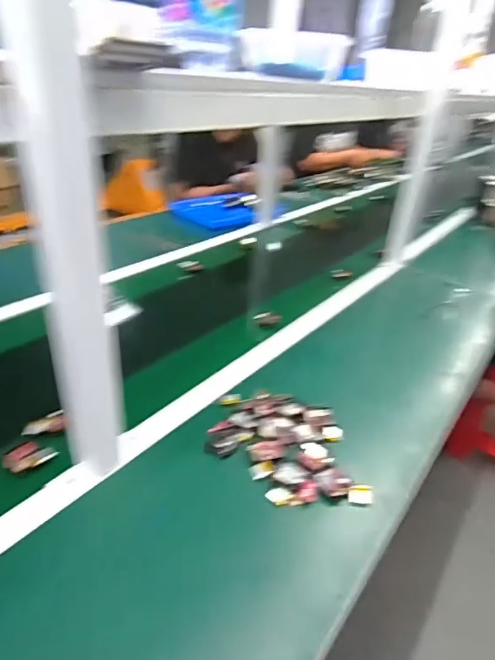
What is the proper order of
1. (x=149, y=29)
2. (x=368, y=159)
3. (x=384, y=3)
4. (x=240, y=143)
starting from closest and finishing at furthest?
(x=149, y=29) → (x=384, y=3) → (x=240, y=143) → (x=368, y=159)

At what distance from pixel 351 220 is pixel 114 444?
1.55 m

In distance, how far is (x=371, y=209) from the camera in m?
1.81

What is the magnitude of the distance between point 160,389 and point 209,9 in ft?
1.80

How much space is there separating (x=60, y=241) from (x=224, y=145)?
1.48 m

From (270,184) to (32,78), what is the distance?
1.10 m

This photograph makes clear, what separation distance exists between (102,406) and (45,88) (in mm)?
305

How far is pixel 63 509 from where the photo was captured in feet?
1.61

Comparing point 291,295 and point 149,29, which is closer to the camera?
point 149,29

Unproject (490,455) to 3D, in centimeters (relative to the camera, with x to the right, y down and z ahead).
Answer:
(80.7, 41.7, 146.4)

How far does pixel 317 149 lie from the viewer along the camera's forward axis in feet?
7.54

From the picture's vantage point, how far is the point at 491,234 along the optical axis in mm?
1402

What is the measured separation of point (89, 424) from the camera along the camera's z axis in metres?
0.51

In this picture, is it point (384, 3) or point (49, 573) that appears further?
point (384, 3)

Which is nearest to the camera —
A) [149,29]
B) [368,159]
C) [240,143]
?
[149,29]

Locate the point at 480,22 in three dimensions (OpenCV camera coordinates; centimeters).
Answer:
(107.4, -140.3, 211.6)

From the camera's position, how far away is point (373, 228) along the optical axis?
185.7 cm

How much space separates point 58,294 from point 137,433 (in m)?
0.23

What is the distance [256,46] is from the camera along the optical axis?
119.0cm

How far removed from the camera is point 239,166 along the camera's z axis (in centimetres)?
177.4

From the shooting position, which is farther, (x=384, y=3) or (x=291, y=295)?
(x=384, y=3)

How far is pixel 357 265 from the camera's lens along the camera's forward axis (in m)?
1.32

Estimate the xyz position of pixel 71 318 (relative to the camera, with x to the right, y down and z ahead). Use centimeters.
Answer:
(-16.9, -1.0, 44.0)
